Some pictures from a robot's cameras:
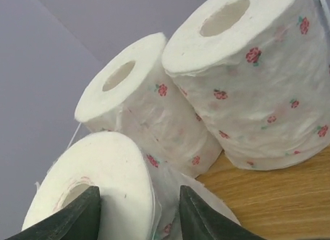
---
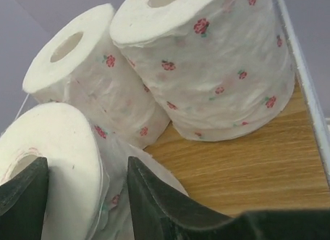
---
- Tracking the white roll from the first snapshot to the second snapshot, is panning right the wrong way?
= yes
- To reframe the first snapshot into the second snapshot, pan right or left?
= right
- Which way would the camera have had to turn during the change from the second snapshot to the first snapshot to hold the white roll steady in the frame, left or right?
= right
